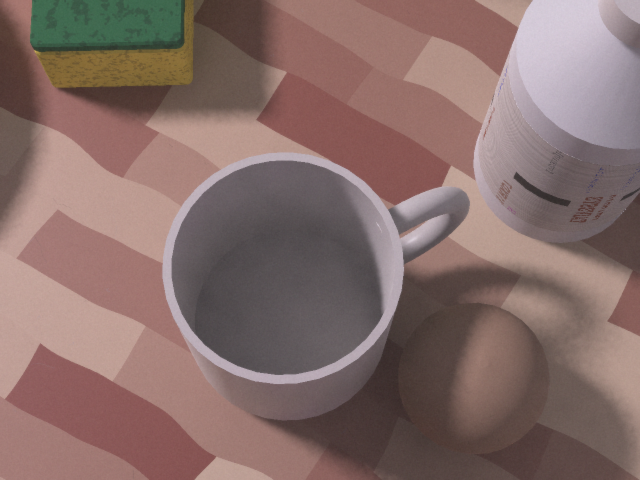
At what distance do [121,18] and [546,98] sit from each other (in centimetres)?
18.1

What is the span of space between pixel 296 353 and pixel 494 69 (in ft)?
0.51

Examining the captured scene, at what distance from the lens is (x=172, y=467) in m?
0.43

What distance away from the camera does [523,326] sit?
40.3cm

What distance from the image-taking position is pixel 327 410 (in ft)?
1.42

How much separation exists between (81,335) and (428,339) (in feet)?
0.48

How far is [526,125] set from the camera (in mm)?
382

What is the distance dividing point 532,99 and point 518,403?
108mm

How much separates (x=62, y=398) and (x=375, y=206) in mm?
156

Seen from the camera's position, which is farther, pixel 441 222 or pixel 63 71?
pixel 63 71

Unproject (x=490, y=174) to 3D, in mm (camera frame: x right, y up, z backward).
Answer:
(69, 26, -442)

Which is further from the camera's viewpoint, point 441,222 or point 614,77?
point 441,222

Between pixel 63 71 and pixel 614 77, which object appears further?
pixel 63 71

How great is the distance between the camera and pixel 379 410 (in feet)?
1.44

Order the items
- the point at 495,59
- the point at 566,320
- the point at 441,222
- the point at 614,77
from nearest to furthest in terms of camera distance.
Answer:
the point at 614,77, the point at 441,222, the point at 566,320, the point at 495,59

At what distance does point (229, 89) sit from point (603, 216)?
0.555 feet

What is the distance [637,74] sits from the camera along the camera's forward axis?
0.34 metres

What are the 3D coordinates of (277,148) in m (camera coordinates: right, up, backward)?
(-0.018, 0.039, -0.471)

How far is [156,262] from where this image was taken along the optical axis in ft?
1.49

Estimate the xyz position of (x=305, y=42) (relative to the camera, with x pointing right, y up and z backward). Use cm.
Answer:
(-0.6, 8.8, -48.7)

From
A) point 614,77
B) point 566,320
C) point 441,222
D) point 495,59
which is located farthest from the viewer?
point 495,59

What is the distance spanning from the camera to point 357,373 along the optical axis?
39.1 centimetres

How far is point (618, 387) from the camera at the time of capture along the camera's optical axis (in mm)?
441
